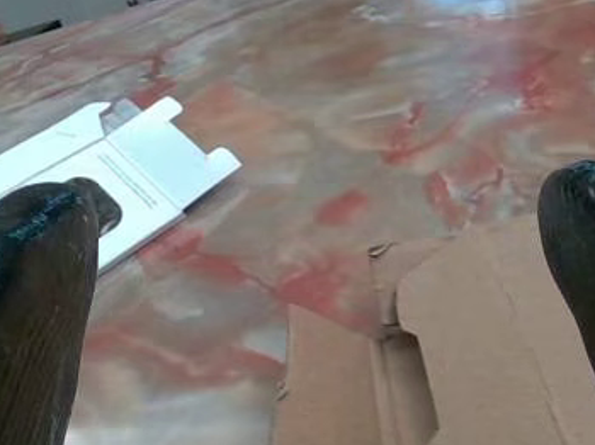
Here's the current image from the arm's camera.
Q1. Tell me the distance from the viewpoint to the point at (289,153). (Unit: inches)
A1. 13.6 inches

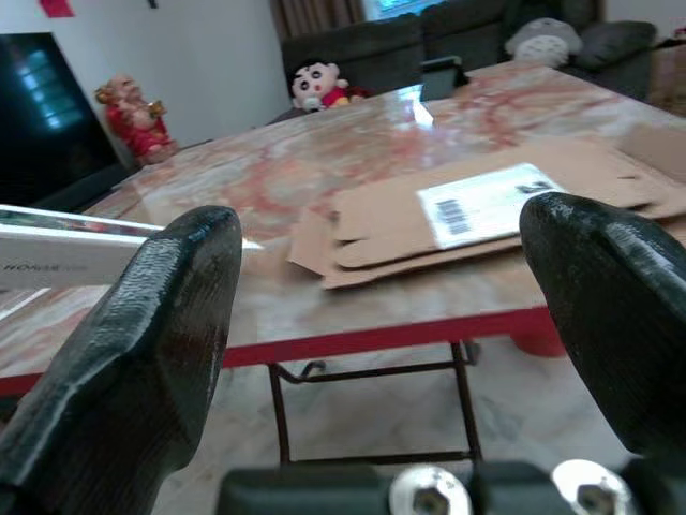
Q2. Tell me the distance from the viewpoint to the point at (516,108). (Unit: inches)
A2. 23.0 inches

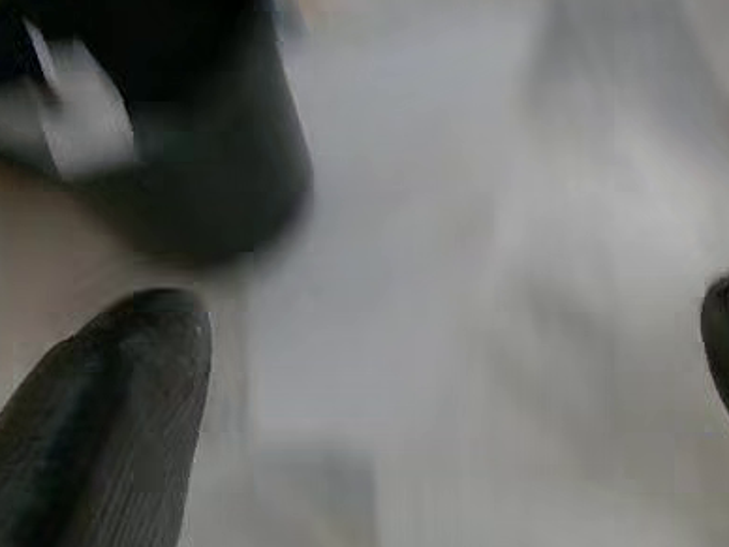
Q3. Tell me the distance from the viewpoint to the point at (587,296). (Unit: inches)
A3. 30.3 inches

